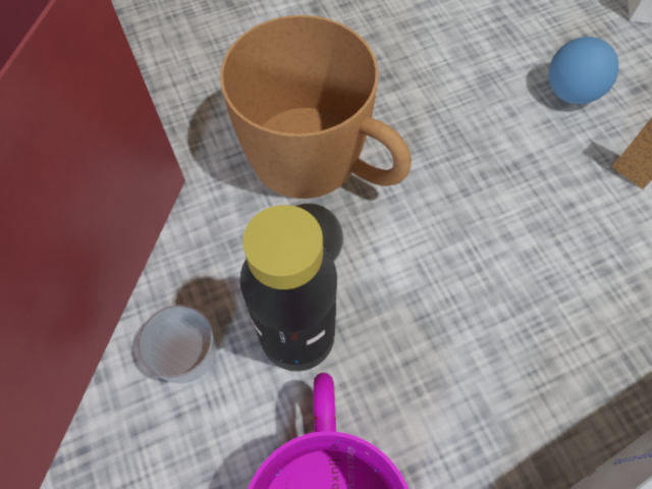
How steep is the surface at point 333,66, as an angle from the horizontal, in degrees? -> 85 deg
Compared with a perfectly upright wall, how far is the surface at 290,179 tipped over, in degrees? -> 7 deg
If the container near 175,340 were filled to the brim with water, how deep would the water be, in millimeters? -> 17 mm
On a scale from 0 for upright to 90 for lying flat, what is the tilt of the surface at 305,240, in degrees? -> 90 deg
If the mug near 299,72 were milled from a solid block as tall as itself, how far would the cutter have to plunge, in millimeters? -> 71 mm
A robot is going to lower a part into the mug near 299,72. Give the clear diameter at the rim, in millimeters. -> 82 mm
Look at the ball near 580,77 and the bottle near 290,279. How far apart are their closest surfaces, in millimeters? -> 212 mm
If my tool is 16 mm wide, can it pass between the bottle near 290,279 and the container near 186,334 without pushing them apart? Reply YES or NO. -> YES
